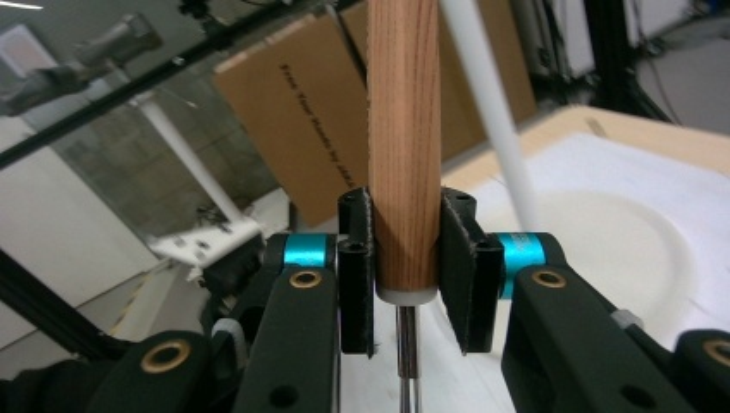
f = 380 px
**the depth at the point at 147,271 in feet? Format: JSON**
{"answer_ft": 9.1}

**i need the depth for the point at 364,148
Report lengths in feet. Format: JSON**
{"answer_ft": 6.4}

**The point at 162,126 or the point at 93,338: which one is farther away from the camera? Format: JSON**
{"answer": "point at 162,126"}

**From the point at 185,186, how far is the point at 93,338 in feet? Format: JSON**
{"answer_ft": 5.6}

**depth of the point at 637,147
Report lengths in feet. Format: JSON**
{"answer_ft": 1.4}

